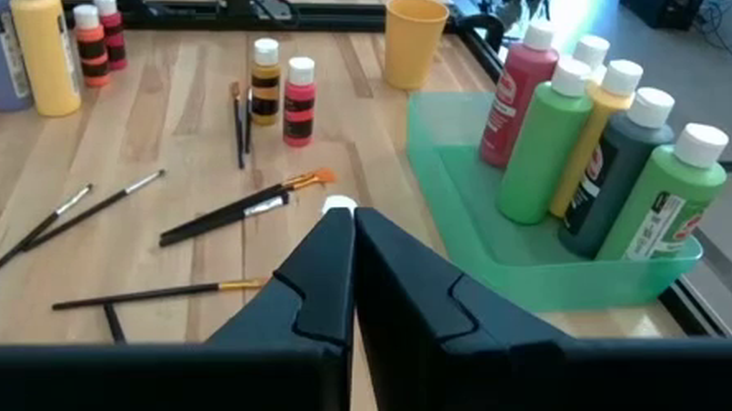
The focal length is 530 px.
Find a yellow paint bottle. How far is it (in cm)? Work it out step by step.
Position in the image: (38, 15)
Edges: (22, 48), (68, 36)
Apparent span = sqrt((68 - 22)**2 + (48 - 36)**2) = 48 px
True span ~ 4.8 cm
Distance from the camera = focal length * true span / apparent span = 530 * 4.8 / 48 = 53.0 cm
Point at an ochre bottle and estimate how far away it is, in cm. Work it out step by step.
Position in the image: (265, 51)
Edges: (263, 124), (267, 39)
Apparent span = sqrt((267 - 263)**2 + (124 - 39)**2) = 85 px
True span ~ 10.0 cm
Distance from the camera = focal length * true span / apparent span = 530 * 10.0 / 85 = 62.4 cm
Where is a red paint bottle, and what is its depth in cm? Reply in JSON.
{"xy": [298, 125], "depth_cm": 58.2}
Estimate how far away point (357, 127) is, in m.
0.639
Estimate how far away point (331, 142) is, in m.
0.610
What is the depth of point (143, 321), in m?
0.400
